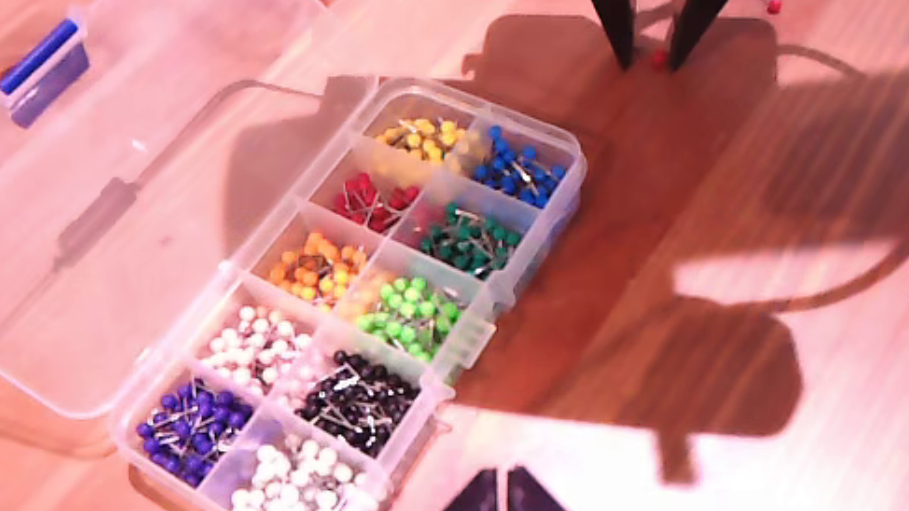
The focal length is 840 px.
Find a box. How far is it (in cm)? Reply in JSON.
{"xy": [135, 178], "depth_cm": 25.4}
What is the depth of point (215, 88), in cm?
26.9
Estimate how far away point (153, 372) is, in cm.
21.2
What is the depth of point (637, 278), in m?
0.219
